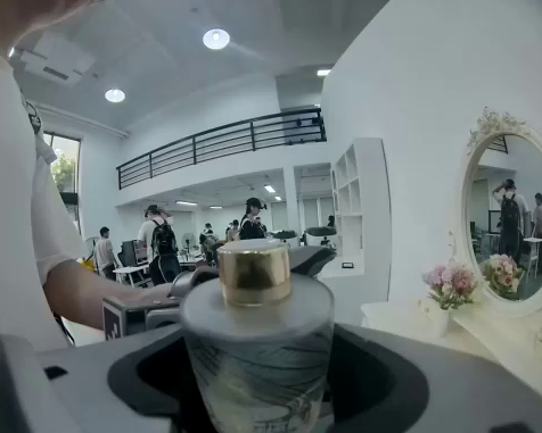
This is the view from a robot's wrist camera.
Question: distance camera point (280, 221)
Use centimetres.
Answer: Somewhere near 545.2cm.

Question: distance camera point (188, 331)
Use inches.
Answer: 2.6in.

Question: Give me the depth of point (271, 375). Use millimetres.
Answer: 57mm.

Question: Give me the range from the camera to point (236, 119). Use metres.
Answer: Somewhere near 3.969m.

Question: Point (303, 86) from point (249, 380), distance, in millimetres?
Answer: I'd say 5383mm.

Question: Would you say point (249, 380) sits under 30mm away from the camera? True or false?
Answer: false

